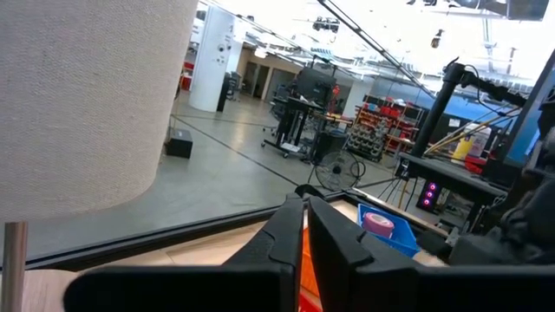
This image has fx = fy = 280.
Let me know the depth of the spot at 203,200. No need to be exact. 203 centimeters from the camera.
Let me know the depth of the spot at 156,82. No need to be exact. 16 centimeters from the camera.
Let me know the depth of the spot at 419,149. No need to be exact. 114 centimeters from the camera.
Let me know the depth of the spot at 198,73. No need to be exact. 413 centimeters from the camera.
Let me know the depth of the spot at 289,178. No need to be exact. 299 centimeters from the camera.
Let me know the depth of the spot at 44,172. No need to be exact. 13 centimeters from the camera.
